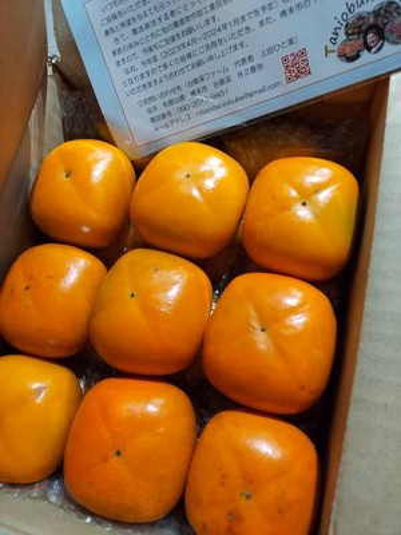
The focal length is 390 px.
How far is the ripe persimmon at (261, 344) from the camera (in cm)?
24.3
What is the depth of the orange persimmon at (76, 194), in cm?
29.9
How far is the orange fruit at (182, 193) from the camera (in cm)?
27.9
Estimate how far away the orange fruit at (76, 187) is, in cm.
29.9
